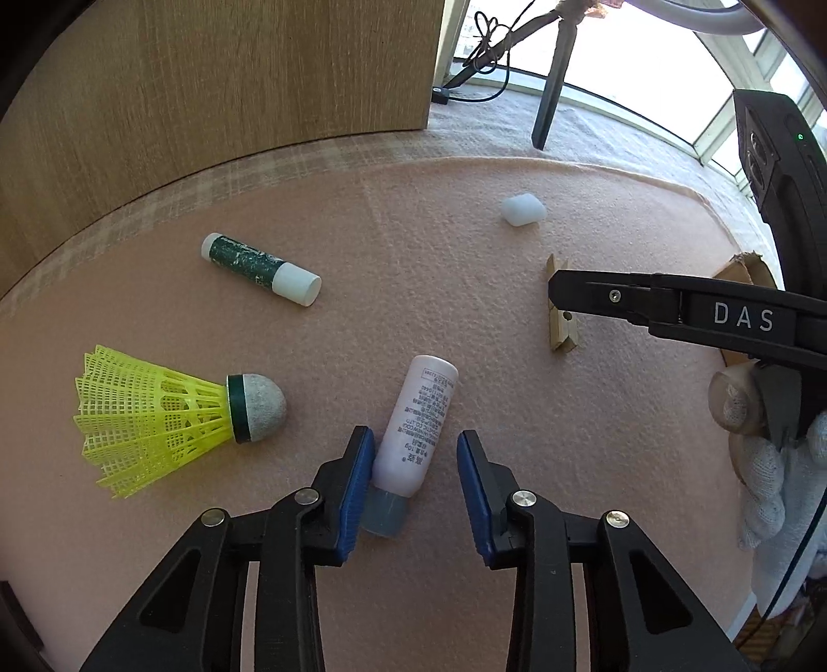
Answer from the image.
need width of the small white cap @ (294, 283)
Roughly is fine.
15 mm
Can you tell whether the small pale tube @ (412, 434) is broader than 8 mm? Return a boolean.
true
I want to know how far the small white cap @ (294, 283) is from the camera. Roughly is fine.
133 mm
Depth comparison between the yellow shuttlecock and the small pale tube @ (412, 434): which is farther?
the small pale tube
